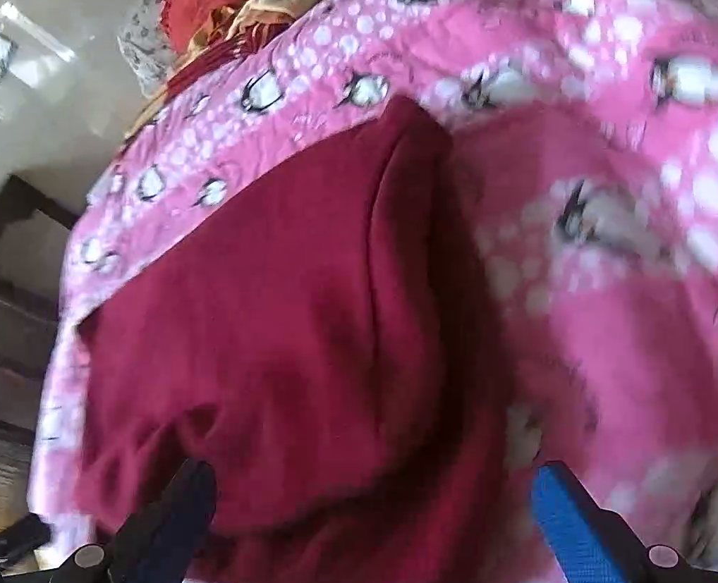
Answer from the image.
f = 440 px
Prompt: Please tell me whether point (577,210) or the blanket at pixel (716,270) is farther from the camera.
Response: Looking at point (577,210) and the blanket at pixel (716,270), the one further back is point (577,210).

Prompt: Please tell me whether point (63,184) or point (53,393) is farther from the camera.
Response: Looking at point (63,184) and point (53,393), the one further back is point (63,184).

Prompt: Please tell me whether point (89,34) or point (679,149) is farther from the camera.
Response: Looking at point (89,34) and point (679,149), the one further back is point (89,34).

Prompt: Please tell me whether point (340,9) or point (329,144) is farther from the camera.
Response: Looking at point (340,9) and point (329,144), the one further back is point (340,9).

